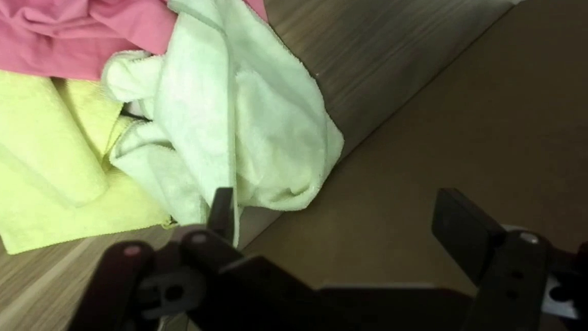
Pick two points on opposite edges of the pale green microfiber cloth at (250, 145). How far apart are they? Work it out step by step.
Actual size ≈ 18.0 cm
Endpoints: (143, 51), (311, 199)
Size in pixels = sqrt((311 - 143)^2 + (199 - 51)^2) = 224 px
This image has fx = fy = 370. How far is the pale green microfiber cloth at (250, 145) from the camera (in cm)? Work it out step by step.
Depth = focal length * actual size / size in pixels = 370 * 18.0 / 224 = 29.7 cm
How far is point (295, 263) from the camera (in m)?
0.284
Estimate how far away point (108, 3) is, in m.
0.271
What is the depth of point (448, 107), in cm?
29.0
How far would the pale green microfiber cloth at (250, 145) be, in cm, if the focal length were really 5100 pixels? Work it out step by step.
Depth = focal length * actual size / size in pixels = 5100 * 18.0 / 224 = 409.8 cm
